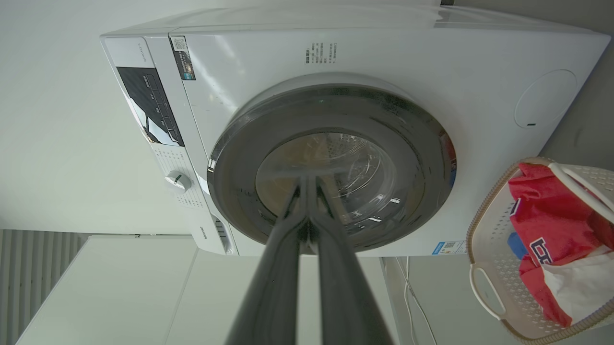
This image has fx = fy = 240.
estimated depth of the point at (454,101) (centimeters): 40.9
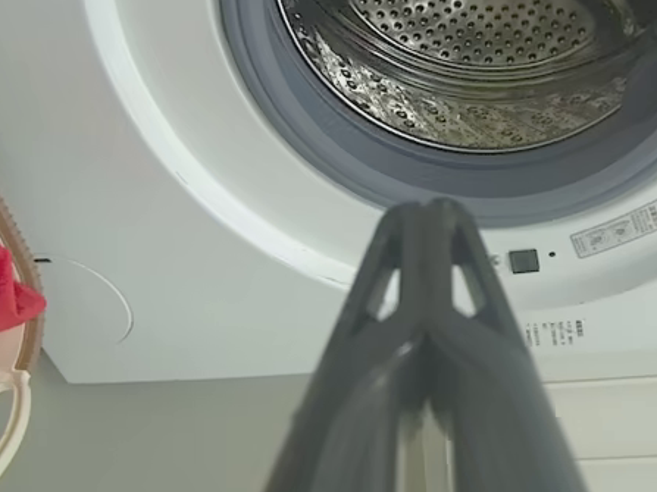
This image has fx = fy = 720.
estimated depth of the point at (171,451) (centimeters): 96.5
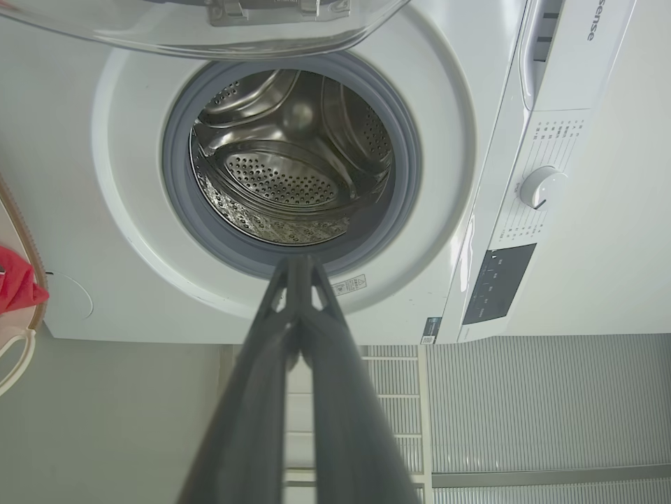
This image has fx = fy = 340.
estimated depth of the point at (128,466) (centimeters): 90.3
